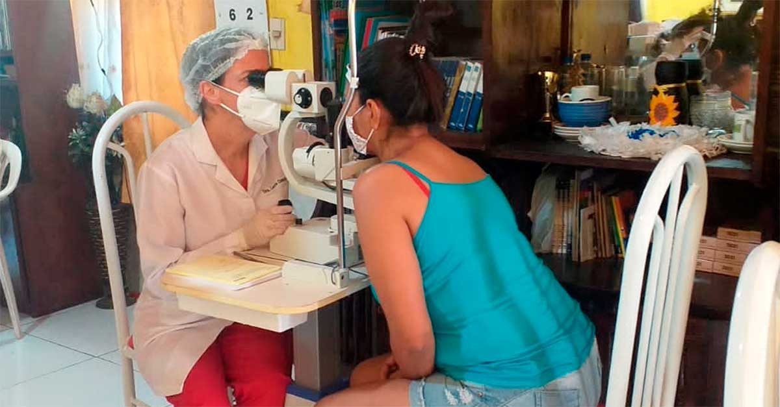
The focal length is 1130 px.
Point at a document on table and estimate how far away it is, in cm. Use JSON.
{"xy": [227, 271], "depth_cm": 257.6}
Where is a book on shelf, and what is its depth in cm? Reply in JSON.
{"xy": [590, 216], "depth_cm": 312.8}
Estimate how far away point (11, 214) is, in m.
2.436
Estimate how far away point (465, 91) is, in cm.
308.3
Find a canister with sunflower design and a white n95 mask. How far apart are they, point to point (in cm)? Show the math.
Canister with sunflower design: at (669, 94), depth ≈ 299.6 cm
White n95 mask: at (256, 110), depth ≈ 274.0 cm
Offset in the image plane ≈ 107.0 cm
Depth offset = 299.6 - 274.0 = 25.6 cm
Straight-line distance = √(offset in the image plane² + depth offset²) = √(107.0² + 25.6²) = 110.0 cm
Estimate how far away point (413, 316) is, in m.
2.435
